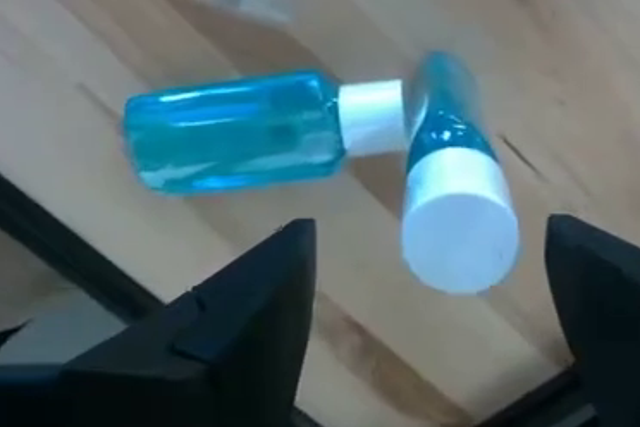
the small blue bottle at x=241, y=135 actual length - 0.091 metres.
more remote of the white cap at x=458, y=233 and the small blue bottle at x=241, y=135 - The small blue bottle.
required jaw opening for the small blue bottle at x=241, y=135 - 0.035 metres.
the white cap at x=458, y=233_width - 0.023 metres.
